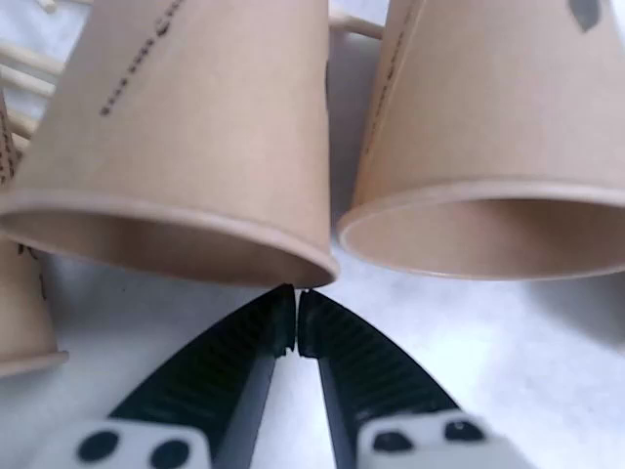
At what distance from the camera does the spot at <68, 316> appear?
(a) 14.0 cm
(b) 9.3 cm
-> a
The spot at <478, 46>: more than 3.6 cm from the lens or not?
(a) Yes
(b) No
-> a
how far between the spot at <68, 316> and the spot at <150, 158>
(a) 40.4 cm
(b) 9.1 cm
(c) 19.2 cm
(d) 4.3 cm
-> b
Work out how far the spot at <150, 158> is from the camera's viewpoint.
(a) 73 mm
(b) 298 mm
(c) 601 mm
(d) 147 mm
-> a
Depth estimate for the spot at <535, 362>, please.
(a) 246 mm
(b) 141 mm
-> b
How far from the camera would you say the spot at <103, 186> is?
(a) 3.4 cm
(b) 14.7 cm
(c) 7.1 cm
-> c
